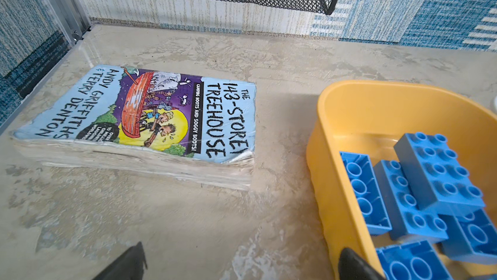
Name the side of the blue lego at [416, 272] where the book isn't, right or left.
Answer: right
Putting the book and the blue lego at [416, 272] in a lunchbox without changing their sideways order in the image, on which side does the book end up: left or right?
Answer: left
